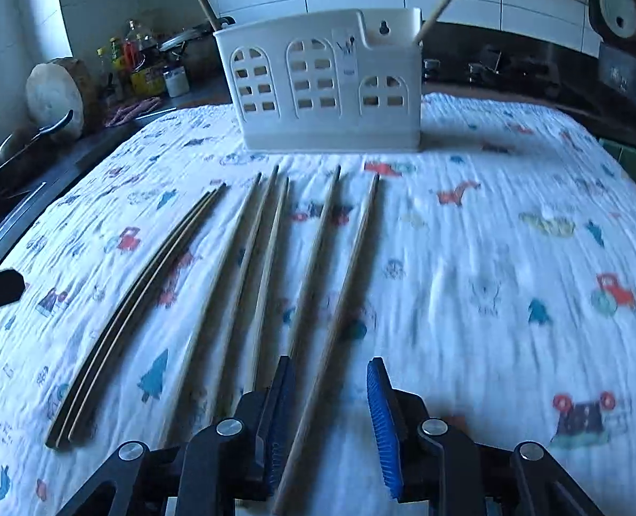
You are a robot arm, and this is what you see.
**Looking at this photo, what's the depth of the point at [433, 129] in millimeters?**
345mm

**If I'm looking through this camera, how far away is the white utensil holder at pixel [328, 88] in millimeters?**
275mm

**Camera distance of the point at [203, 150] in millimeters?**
386mm

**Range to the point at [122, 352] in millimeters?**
170mm

